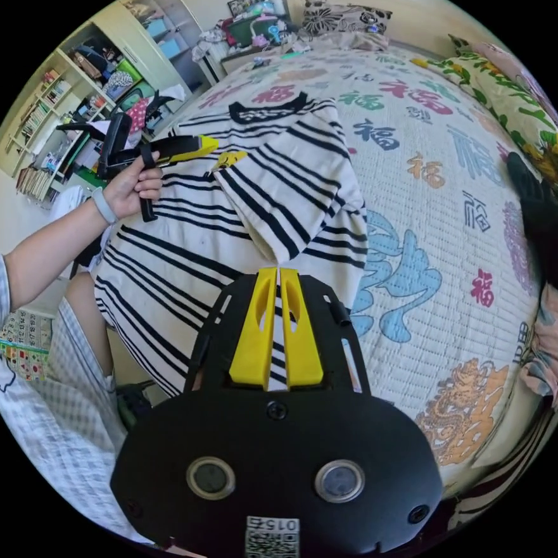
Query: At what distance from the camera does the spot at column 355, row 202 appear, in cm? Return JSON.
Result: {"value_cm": 20.5}
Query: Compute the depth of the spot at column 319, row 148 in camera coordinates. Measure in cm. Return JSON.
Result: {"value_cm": 23.4}
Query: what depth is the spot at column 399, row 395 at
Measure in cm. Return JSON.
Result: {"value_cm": 14.7}
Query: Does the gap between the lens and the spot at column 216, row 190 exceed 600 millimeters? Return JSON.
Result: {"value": false}
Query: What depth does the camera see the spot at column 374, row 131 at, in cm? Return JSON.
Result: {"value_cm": 21.9}
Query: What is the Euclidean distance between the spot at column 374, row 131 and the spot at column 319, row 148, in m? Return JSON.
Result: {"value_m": 0.116}
